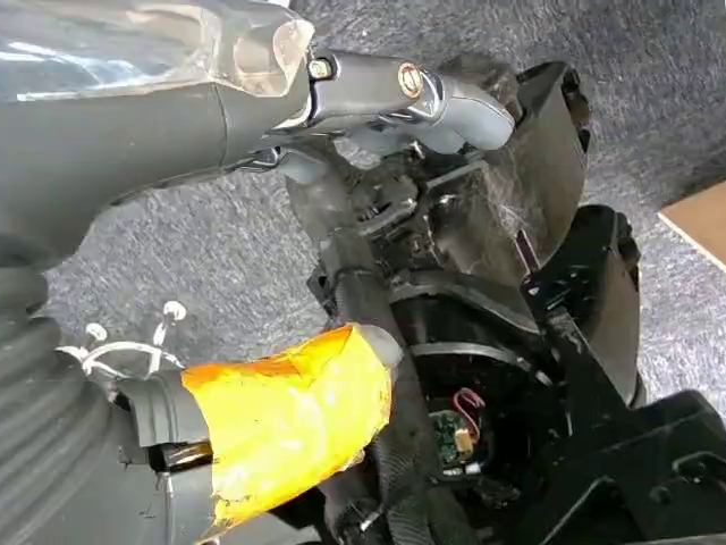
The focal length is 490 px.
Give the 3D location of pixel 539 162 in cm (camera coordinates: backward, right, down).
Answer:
(-34.9, 12.9, -8.0)

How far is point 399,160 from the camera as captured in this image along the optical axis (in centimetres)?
34.4

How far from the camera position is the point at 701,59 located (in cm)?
79.1

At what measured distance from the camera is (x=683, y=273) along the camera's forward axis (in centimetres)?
98.7

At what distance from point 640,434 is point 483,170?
0.719 ft

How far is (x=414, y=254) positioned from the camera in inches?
9.41

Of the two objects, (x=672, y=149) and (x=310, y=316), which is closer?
(x=672, y=149)

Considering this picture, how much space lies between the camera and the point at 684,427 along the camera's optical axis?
0.128 metres

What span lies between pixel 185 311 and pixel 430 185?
0.952 meters

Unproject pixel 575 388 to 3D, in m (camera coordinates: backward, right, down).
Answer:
(-0.167, 0.075, 0.041)

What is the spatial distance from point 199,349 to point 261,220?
0.378m

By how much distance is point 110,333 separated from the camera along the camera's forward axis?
117.7 cm

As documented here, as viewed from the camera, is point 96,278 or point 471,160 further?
point 96,278

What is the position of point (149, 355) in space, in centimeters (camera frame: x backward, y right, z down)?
(-119.2, -51.3, 20.1)

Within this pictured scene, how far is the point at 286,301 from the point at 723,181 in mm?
920

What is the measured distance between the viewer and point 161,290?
111.9cm

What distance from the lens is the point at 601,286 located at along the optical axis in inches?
16.76

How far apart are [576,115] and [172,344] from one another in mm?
1038

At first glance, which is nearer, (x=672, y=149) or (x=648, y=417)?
(x=648, y=417)

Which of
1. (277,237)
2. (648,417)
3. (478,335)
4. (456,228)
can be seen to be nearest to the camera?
(648,417)

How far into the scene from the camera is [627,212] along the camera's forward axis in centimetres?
92.9

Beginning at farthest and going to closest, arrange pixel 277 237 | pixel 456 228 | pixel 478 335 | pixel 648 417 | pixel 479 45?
pixel 277 237
pixel 479 45
pixel 456 228
pixel 478 335
pixel 648 417

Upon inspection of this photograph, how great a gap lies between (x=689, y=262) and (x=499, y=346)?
1008 millimetres
